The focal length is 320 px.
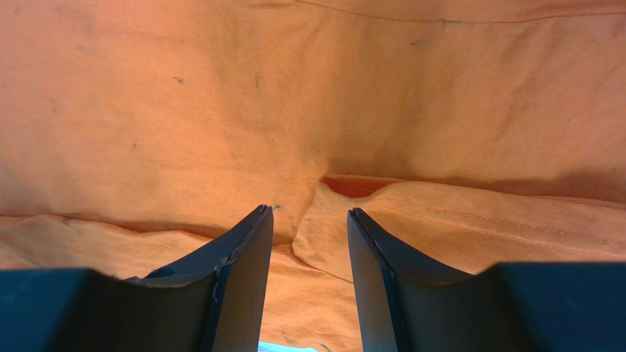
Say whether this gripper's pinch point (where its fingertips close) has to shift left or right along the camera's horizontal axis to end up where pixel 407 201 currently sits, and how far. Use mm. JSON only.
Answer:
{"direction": "right", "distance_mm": 53}

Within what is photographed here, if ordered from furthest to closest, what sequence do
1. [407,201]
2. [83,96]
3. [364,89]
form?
[83,96] → [407,201] → [364,89]

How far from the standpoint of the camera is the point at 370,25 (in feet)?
0.420

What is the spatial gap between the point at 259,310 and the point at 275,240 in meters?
0.099

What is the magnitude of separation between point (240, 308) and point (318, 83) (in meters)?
0.103

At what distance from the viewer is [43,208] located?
0.273m

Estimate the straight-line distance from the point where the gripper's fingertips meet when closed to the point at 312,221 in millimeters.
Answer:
48

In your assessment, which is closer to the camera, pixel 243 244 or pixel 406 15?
pixel 243 244

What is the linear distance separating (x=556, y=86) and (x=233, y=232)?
0.136 meters

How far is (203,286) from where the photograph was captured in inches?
2.32

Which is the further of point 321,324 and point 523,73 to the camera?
point 321,324

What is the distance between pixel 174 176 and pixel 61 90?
0.275ft

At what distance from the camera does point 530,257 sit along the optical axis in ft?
0.540

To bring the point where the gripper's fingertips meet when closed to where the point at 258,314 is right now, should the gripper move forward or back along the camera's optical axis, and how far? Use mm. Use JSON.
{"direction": "back", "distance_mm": 35}

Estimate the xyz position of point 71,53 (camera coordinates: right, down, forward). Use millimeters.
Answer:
(-133, -68, 174)

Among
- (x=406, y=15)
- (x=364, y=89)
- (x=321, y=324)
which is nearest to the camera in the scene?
(x=406, y=15)

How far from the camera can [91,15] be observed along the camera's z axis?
15.8 cm

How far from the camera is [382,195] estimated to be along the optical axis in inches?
6.58

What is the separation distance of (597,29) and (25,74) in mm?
288

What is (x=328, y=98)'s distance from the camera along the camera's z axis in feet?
0.493

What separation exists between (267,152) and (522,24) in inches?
4.98

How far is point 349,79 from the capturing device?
143 mm

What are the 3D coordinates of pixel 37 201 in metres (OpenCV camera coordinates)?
(-0.234, 0.022, 0.269)

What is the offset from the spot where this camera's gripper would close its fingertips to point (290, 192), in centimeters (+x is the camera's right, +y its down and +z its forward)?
(-1.1, -0.7, 3.9)

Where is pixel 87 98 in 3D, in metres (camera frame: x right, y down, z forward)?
(-0.134, -0.047, 0.189)

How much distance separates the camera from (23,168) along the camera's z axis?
24.7 cm

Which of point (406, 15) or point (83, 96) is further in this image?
point (83, 96)
